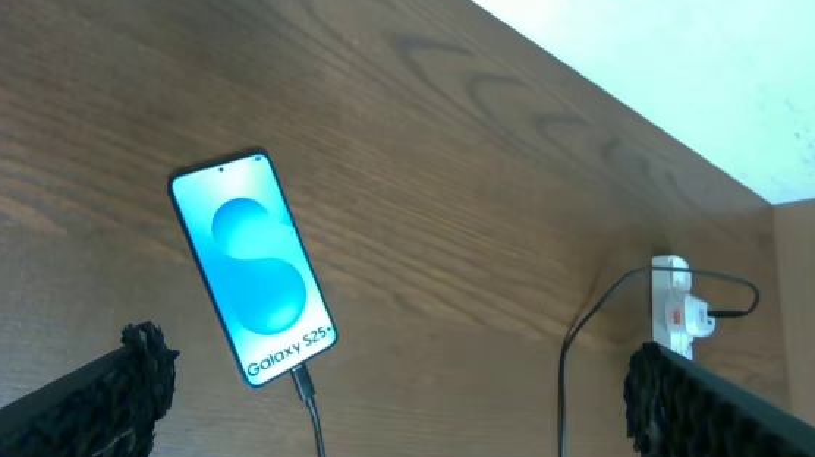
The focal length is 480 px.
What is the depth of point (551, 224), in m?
0.545
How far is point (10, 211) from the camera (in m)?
0.275
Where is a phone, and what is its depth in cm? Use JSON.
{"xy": [235, 214], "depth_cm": 33.8}
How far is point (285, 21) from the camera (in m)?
0.397
